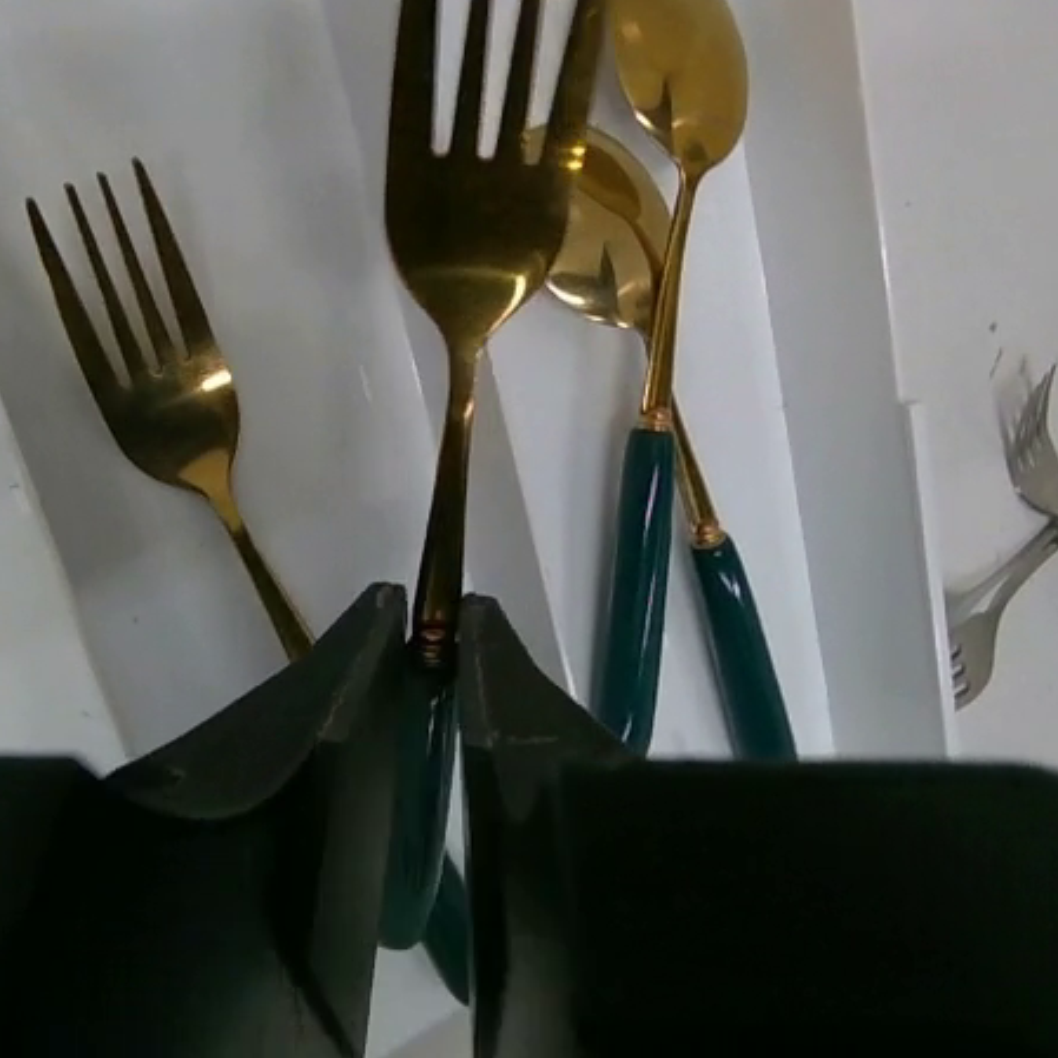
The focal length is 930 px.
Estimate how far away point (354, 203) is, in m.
0.182
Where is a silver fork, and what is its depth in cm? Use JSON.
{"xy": [1037, 474], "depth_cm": 31.1}
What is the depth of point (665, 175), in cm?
21.5
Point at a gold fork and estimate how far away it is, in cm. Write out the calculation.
Position in the image: (173, 420)
Edge pixels: (120, 446), (235, 399)
Size in the image = sqrt((235 - 120)^2 + (446 - 399)^2) = 124 px
Real size ≈ 2.2 cm
Depth = focal length * real size / size in the image = 930 * 2.2 / 124 = 16.5 cm
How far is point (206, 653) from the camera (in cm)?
17.9
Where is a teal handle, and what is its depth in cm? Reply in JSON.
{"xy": [738, 644], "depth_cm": 23.0}
